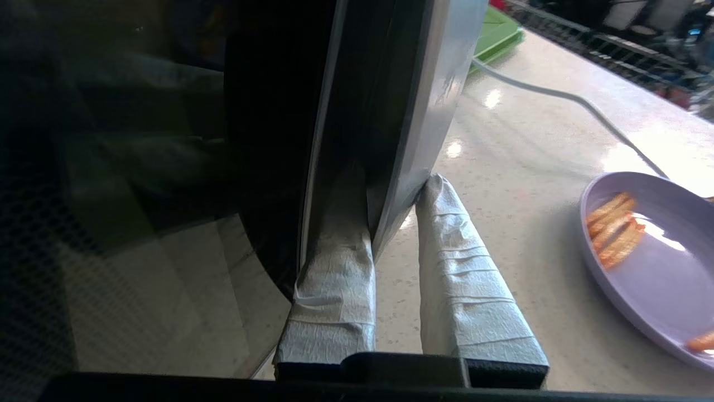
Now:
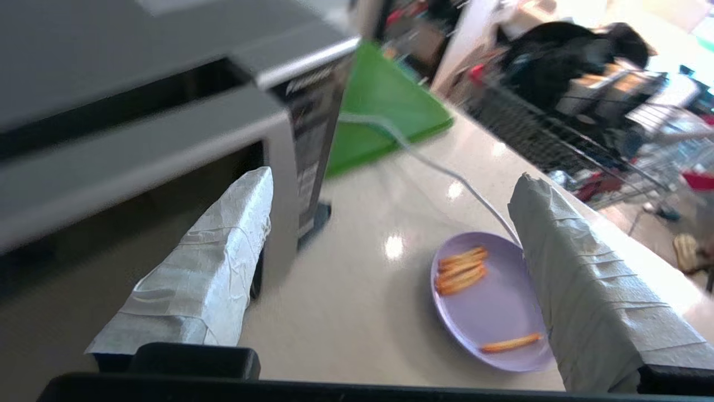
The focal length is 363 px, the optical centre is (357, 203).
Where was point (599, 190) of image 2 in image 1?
hidden
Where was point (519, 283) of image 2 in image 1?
[691, 237]
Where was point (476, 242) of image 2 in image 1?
[617, 188]
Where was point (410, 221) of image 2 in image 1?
[515, 170]
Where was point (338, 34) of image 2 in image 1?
out of view
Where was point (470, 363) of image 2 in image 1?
[684, 377]
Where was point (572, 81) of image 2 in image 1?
out of view
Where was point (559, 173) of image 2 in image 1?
hidden
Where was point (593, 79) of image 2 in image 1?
out of view
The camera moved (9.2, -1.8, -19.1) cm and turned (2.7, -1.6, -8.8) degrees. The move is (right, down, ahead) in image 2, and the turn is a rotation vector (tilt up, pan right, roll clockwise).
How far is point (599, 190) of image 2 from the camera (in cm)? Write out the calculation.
Match in image 1: hidden, so can't triangulate
Depth by eye: about 105.5 cm
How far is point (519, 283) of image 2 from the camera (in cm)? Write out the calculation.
Match in image 1: (691, 237)
Lens distortion: small
With the camera's turn undone = (691, 237) rotated by (-2.7, 1.6, 8.8) degrees = (702, 309)
Disparity in x = 702 - 519 = 183 px
Pixels from centre = 702 - 357 = 345 px
Depth = (focal length * move right - pixels from centre * move ahead) / disparity = (363 * 9.2 - 345 * (-19.1)) / 183 = (3339.6 - (-6589.5)) / 183 = 9929.1 / 183 = 54.3 cm
